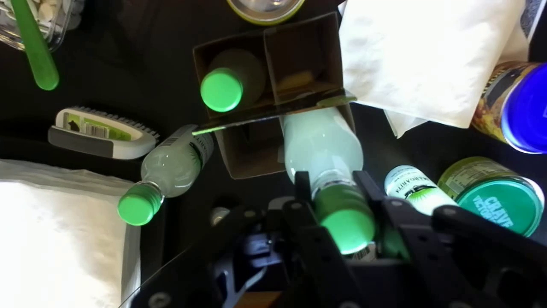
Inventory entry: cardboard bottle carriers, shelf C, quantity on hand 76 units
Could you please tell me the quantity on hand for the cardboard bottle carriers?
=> 76 units
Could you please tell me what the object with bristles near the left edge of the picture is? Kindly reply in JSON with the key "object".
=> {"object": "brush"}
quick check: the point at (386, 187) or the bottle @ (322, 141) closer to cam?
=> The bottle @ (322, 141).
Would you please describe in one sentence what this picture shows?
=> A black gripper is at a bottle with a green cap over a divided cardboard carrier on a dark surface, with other bottles, containers, a brush and white packages around it.
Work out whether the point at (375, 230) or the point at (436, 268) is the more distant one.
=> The point at (375, 230).
